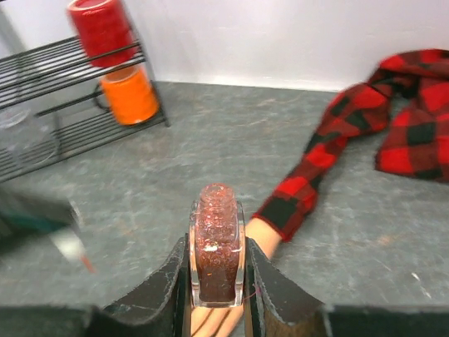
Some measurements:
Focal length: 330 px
> how wide would u say the glittery polish bottle @ x=217, y=237 is
Give it in mm. Digits only.
19
> longest dimension the glittery polish bottle @ x=217, y=237
Give it in mm. Digits only.
49
> What's the camera depth reading for the glittery polish bottle @ x=217, y=237? Give it in mm. Digits only.
114
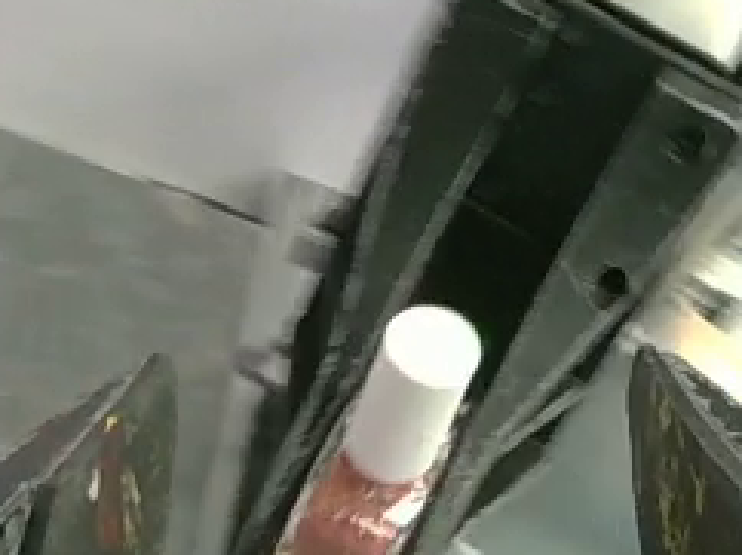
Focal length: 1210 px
> how wide would u say the white cap @ x=430, y=354 is
Give it in mm. Digits only.
14
> What's the camera depth reading for the white cap @ x=430, y=354? Give it in mm. Digits only.
181
